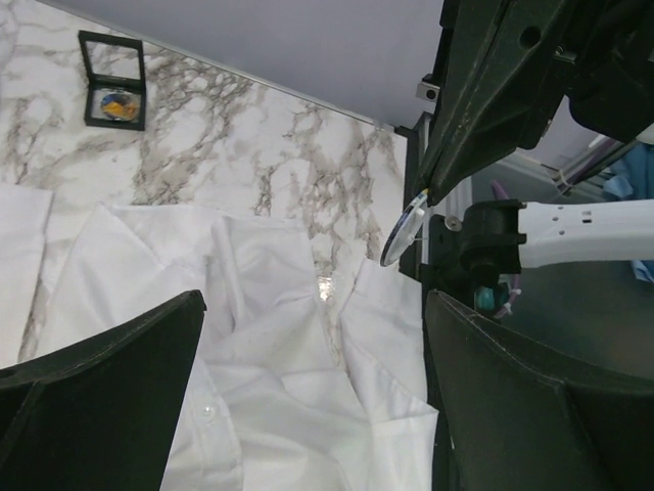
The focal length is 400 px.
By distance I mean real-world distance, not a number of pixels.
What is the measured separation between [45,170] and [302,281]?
1.068ft

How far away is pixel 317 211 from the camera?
55.6cm

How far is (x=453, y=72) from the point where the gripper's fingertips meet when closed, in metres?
0.123

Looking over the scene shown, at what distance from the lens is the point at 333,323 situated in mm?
491

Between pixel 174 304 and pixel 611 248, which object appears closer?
pixel 174 304

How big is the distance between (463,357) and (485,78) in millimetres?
130

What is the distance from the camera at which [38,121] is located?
480mm

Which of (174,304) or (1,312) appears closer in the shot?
(174,304)

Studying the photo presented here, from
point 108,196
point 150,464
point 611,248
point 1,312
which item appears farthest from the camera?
point 108,196

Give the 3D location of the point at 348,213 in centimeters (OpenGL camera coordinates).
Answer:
(2.8, 5.3, -57.3)

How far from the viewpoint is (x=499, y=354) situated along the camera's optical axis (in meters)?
0.088

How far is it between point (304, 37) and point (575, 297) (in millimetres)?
594

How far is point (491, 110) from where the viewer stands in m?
0.184

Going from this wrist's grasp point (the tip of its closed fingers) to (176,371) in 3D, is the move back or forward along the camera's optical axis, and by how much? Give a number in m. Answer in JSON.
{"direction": "back", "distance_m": 0.025}

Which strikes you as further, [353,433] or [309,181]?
[309,181]

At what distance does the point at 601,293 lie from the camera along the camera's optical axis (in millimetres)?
665

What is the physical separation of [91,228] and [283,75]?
39.7 cm

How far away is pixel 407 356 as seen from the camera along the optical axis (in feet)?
1.630

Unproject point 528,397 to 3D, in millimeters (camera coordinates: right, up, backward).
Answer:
(37, -27, -74)

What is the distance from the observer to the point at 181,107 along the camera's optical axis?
55.7cm

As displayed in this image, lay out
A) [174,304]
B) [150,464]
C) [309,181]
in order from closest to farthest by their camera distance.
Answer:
[150,464]
[174,304]
[309,181]

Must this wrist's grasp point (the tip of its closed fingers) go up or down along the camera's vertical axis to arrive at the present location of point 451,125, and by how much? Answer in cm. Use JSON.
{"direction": "up", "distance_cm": 7.5}

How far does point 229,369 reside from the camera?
0.308m

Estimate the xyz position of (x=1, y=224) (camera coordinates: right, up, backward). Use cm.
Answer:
(-34.2, 2.7, -41.2)

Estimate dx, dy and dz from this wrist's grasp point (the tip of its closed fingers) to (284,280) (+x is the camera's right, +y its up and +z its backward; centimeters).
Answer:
(-4.8, -1.8, -33.2)

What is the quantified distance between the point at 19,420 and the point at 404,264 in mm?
527

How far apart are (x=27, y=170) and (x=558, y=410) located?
55.6cm
